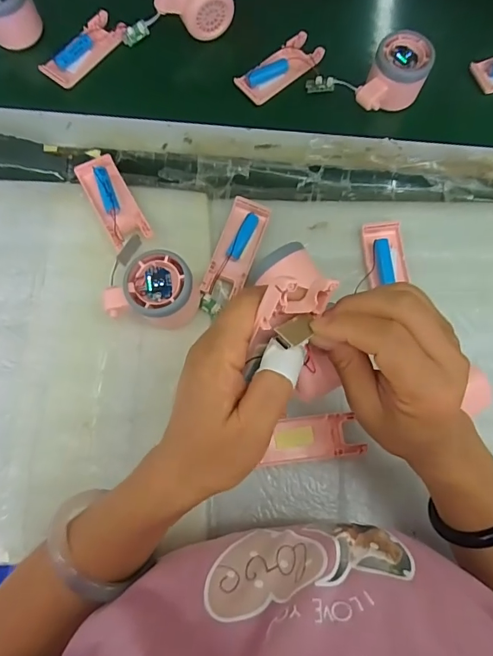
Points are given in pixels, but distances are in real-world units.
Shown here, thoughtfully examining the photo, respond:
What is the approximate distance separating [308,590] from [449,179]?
407mm

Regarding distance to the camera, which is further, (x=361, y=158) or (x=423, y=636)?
(x=361, y=158)

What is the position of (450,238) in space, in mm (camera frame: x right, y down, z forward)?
(206, -90, 435)

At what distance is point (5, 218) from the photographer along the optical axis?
43.3 cm

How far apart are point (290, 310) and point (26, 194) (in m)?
0.344

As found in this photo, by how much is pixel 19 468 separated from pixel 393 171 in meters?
0.458

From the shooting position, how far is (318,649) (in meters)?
0.218

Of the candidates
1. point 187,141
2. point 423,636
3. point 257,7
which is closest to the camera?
point 423,636

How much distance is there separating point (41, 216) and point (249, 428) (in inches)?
13.42

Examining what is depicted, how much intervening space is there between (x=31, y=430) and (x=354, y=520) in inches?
11.62

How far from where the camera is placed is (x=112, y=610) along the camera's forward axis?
24.7cm

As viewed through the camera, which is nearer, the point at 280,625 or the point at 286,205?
the point at 280,625

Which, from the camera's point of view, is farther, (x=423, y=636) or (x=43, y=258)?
(x=43, y=258)

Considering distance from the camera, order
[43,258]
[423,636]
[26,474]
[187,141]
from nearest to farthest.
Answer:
[423,636], [26,474], [43,258], [187,141]

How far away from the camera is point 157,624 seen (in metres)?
0.233

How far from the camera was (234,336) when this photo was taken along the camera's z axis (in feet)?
0.745

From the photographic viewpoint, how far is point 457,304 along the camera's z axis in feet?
1.396

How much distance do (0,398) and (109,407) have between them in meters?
0.101

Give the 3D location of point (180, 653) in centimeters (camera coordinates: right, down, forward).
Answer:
(-3.3, 16.4, 21.6)

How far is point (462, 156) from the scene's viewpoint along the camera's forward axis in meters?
0.456

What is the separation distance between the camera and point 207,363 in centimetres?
22.5

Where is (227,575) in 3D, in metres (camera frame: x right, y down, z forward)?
(-0.012, 0.155, 0.268)

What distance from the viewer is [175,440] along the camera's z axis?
23.5 cm
